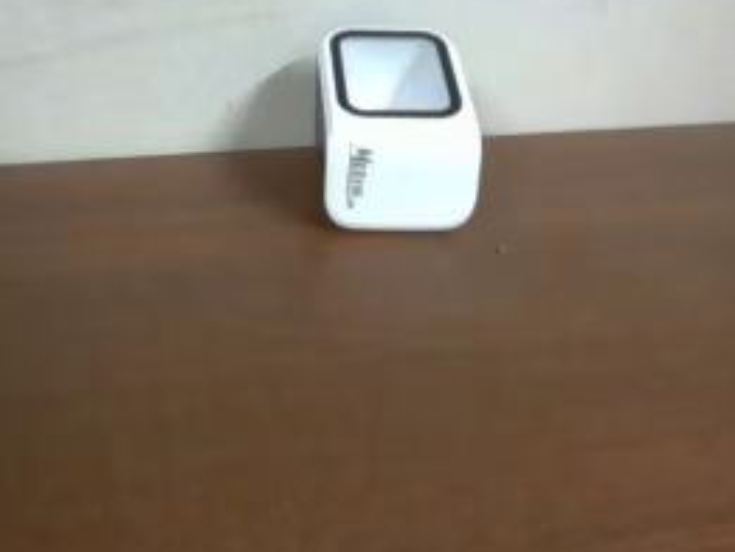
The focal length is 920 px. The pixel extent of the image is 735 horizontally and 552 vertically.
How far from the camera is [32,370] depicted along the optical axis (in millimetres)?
404

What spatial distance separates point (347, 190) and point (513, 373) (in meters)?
0.16

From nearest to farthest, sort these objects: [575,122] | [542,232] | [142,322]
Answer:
[142,322], [542,232], [575,122]

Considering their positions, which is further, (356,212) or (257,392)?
(356,212)

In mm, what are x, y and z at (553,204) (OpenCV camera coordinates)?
(117, -46, 606)

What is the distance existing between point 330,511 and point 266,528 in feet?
0.09

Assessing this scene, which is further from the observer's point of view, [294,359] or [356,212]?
[356,212]

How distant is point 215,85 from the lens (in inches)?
24.23

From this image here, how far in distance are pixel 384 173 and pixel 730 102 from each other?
1.188 ft

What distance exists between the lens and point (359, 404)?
1.338ft

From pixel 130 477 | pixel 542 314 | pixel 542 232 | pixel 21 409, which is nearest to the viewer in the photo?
pixel 130 477

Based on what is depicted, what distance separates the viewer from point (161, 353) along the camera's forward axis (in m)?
0.42

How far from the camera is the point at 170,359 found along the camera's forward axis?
421 millimetres

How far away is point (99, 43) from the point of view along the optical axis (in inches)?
22.68

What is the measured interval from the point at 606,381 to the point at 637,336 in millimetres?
48

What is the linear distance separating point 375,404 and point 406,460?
3.8 cm

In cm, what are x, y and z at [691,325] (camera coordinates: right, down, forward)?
(16.3, 2.5, 49.3)

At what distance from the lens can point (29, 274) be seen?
0.47 m

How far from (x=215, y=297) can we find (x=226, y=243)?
0.06 m

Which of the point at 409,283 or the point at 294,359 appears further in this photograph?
the point at 409,283

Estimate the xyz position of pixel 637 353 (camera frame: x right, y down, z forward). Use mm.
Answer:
(129, 38, 464)

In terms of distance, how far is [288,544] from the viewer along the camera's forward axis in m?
0.33

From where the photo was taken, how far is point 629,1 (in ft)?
2.24
